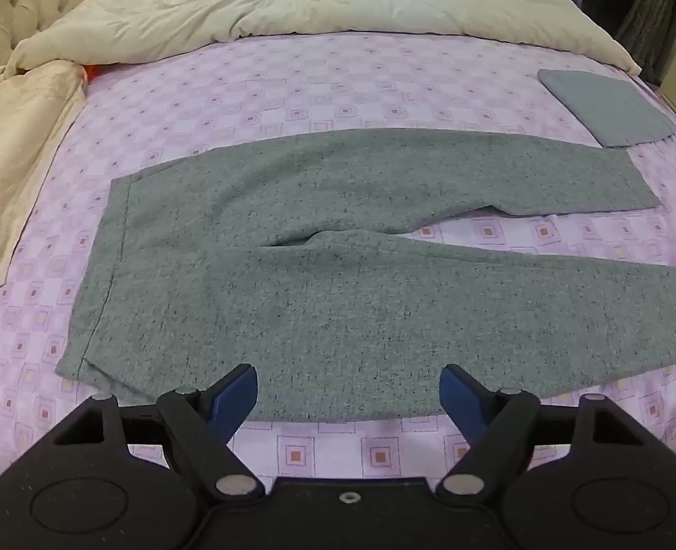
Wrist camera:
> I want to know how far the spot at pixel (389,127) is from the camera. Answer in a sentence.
It's 21.7 inches away.
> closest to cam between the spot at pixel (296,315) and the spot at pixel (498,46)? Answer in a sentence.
The spot at pixel (296,315) is nearer.
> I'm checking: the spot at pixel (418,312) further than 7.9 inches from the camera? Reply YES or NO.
YES
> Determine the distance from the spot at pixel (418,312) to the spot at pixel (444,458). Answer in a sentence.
I get 5.8 inches.
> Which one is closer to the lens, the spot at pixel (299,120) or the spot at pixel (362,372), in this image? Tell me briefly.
Going with the spot at pixel (362,372).
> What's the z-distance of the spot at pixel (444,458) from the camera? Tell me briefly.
About 12.6 inches.
